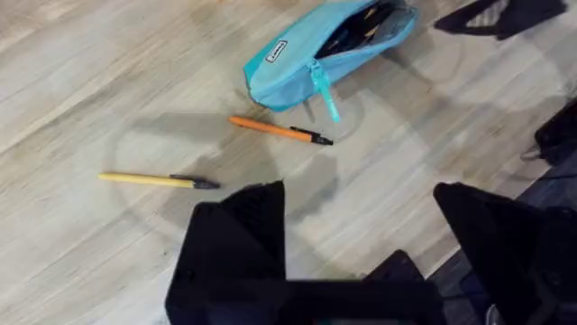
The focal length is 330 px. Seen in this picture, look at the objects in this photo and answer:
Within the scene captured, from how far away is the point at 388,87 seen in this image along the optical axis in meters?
0.48

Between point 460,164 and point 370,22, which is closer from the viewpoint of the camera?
point 370,22

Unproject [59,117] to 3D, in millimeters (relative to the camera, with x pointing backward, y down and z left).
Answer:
(-394, -57, 272)

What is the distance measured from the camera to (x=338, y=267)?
48.2 cm

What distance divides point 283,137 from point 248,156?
5.5cm

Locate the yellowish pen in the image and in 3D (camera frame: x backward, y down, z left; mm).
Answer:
(158, 181), at (-417, 19, 162)

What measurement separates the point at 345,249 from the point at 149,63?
36.8 centimetres

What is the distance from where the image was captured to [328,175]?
472 mm

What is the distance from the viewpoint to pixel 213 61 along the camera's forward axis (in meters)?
0.43

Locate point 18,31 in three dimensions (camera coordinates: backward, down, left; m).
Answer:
(-0.380, -0.156, 0.310)

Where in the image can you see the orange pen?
(279, 131)

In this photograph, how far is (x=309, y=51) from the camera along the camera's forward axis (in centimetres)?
35.3

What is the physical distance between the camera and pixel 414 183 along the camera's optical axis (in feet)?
1.65

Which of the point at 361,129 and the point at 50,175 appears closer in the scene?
the point at 50,175

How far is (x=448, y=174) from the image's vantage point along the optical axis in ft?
1.69

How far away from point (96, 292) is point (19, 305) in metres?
0.09

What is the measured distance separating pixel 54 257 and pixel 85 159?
0.12 m

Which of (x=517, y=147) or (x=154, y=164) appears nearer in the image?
(x=154, y=164)

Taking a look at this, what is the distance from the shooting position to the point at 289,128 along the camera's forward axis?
45.4 centimetres

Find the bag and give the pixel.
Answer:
[315,54]
